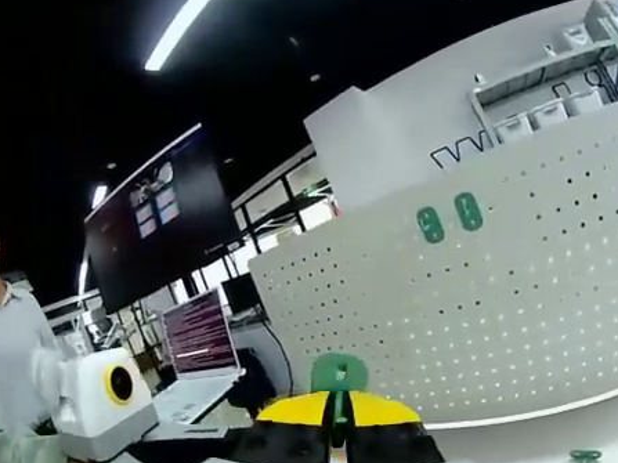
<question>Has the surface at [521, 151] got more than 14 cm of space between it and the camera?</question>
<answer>yes</answer>
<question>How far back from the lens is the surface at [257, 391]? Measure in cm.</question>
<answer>246.5 cm</answer>
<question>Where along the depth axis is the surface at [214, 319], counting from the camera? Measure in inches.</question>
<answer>30.3 in</answer>
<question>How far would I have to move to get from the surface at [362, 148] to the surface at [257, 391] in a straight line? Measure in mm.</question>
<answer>2607 mm</answer>
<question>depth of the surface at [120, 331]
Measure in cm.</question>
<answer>355.4 cm</answer>
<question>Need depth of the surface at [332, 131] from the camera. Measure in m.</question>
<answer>3.019 m</answer>
